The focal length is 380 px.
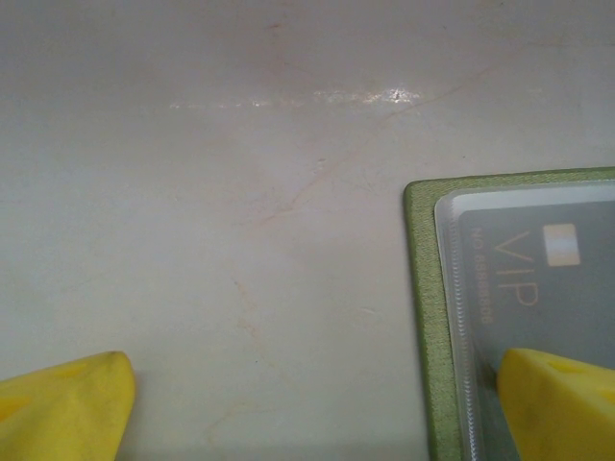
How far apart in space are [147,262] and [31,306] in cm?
3.4

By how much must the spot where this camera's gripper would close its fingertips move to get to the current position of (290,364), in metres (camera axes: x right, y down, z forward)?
(-0.006, 0.001, 0.008)

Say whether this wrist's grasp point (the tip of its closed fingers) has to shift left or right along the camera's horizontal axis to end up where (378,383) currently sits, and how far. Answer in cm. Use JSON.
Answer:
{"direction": "right", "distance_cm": 1.7}

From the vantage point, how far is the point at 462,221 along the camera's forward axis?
0.10 meters

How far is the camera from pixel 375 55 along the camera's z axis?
0.376 feet

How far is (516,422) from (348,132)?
85 mm

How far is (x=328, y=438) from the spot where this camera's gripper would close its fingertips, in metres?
0.02

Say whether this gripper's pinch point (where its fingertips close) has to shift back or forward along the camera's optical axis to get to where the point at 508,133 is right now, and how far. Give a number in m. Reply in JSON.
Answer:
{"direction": "forward", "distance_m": 0.018}

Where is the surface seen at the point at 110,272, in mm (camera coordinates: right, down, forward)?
(-55, 12, 104)

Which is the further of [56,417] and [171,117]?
[171,117]

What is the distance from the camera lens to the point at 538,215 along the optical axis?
9.9 cm

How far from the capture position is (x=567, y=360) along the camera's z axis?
8.1 centimetres

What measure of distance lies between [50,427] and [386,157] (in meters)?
0.10

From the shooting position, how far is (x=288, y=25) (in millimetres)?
116

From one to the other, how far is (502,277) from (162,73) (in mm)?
112

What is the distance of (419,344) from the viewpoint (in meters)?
0.10

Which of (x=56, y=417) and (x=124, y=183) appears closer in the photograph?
(x=56, y=417)

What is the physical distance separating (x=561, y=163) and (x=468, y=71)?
0.04m

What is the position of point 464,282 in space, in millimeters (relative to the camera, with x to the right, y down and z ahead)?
(41, 14, 98)

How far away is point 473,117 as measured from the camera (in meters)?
0.11

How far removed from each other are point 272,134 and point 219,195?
0.02 metres

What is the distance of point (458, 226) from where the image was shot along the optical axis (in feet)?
0.33

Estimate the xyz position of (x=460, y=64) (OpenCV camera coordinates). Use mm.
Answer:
(47, -51, 115)

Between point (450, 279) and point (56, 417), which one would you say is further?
point (450, 279)

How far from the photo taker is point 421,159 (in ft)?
0.36
